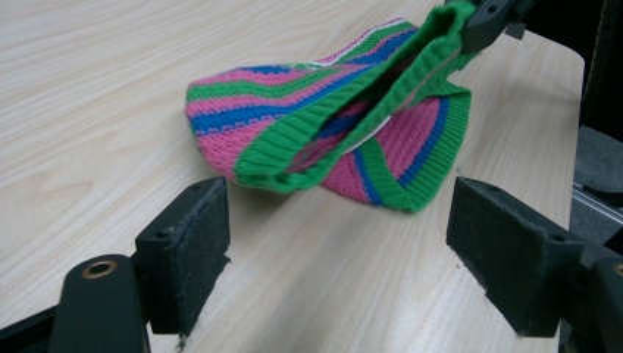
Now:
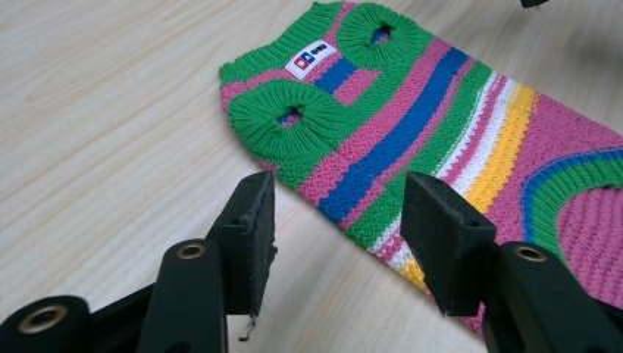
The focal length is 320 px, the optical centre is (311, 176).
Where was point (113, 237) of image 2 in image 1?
[40, 92]
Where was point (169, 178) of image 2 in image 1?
[93, 66]
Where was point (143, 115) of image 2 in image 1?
[79, 31]
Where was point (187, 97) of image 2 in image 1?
[117, 25]
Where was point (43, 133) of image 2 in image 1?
out of view
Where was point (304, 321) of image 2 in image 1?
[180, 146]
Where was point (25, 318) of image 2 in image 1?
on the gripper
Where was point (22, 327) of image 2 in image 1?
on the gripper
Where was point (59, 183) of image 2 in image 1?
out of view
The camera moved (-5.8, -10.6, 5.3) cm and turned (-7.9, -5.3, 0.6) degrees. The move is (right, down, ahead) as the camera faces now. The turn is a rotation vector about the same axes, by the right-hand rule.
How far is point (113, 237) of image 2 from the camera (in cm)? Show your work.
In image 1: (40, 92)
Lens distortion: small
With the camera's turn undone = (40, 92) rotated by (7.9, 5.3, -0.6) degrees = (76, 53)
Disparity in y = 53 - 237 = -184 px
Pixels from centre = 53 - 176 = -123 px
Depth = (focal length · move down - pixels from centre · move ahead) / disparity = (320 · (-10.6) - (-123) · 5.3) / (-184) = (-3392 - (-651.9)) / (-184) = -2740.1 / (-184) = 14.9 cm
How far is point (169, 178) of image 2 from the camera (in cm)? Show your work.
In image 1: (93, 66)
Lens distortion: small
With the camera's turn undone = (93, 66) rotated by (7.9, 5.3, -0.6) degrees = (122, 24)
Disparity in y = 24 - 178 = -154 px
Pixels from centre = 24 - 176 = -152 px
Depth = (focal length · move down - pixels from centre · move ahead) / disparity = (320 · (-10.6) - (-152) · 5.3) / (-154) = (-3392 - (-805.6)) / (-154) = -2586.4 / (-154) = 16.8 cm
